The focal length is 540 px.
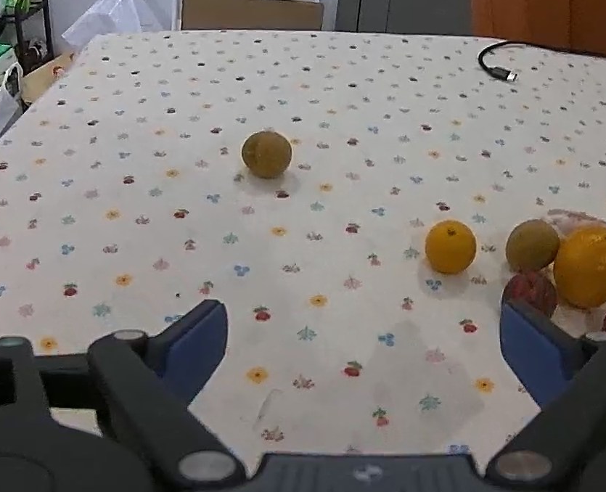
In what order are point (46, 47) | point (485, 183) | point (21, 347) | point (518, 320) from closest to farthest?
point (21, 347) → point (518, 320) → point (485, 183) → point (46, 47)

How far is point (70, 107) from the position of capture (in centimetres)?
35.9

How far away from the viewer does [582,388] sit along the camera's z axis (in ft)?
0.252

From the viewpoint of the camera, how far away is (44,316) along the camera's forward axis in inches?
8.54

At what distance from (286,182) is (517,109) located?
8.23 inches

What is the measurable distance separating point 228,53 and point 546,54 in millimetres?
330

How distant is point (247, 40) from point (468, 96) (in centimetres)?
21.2

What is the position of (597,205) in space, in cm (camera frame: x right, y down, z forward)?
(18.0, -2.1, 29.6)

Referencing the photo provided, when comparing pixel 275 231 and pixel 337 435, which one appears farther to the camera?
pixel 275 231

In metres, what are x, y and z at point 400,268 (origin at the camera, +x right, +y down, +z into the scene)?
(0.046, 0.011, 0.253)

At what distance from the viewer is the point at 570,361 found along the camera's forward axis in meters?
0.101

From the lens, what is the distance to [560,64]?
1.581 feet

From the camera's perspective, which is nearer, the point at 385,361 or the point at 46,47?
the point at 385,361

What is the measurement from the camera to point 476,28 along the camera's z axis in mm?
542

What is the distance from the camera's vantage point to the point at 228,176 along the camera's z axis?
0.998 feet

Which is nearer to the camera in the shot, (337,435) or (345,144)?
(337,435)

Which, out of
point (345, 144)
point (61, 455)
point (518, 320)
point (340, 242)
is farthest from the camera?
point (345, 144)

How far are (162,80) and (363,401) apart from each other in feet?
0.997

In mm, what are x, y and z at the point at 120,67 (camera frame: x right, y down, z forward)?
(-156, -144, 417)

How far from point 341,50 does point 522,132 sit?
188 mm

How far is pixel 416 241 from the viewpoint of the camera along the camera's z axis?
0.883 feet

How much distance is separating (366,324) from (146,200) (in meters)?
0.137

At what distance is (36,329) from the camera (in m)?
0.211
